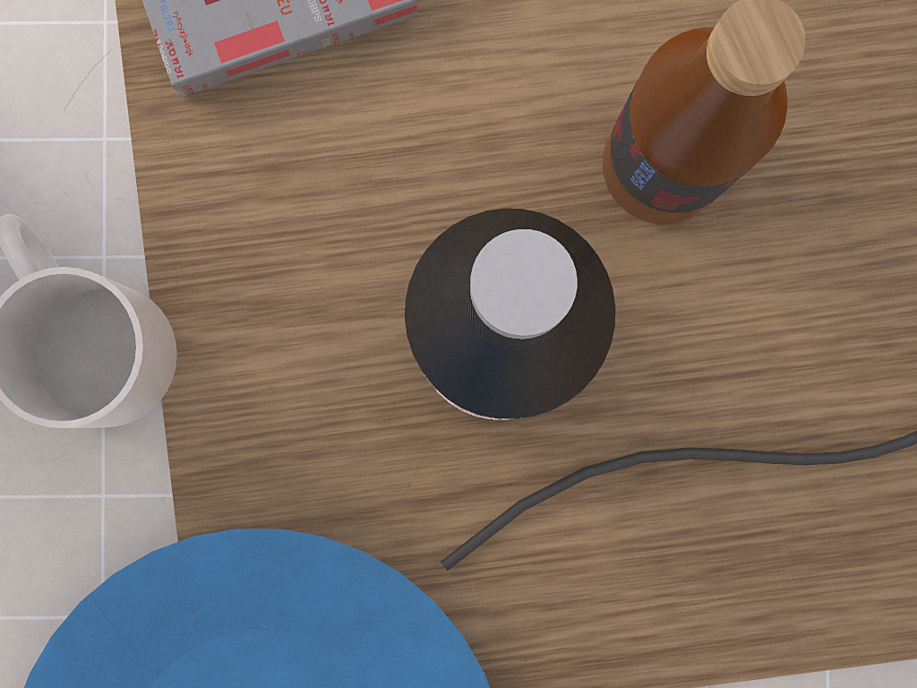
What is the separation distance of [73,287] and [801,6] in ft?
1.24

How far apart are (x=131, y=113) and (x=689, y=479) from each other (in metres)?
0.33

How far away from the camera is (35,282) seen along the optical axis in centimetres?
64.0

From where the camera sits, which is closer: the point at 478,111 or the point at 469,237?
the point at 469,237

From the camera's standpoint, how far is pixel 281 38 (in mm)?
691

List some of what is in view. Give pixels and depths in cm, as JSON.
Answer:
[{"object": "mug", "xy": [77, 341], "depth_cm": 70.5}]

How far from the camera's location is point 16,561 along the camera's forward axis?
704 mm

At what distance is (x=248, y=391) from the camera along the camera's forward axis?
707mm

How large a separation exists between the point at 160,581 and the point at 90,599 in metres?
0.03

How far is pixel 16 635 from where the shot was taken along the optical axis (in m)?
0.70

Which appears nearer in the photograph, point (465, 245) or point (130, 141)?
point (465, 245)

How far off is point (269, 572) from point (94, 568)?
0.09 metres

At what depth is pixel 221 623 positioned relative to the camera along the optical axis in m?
0.69

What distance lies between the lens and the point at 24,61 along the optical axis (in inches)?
28.25

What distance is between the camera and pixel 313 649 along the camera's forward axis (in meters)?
0.70

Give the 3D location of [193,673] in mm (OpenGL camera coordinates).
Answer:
(-127, -158, -696)

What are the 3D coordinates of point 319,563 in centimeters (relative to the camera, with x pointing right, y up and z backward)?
(-6.5, -10.3, -68.3)
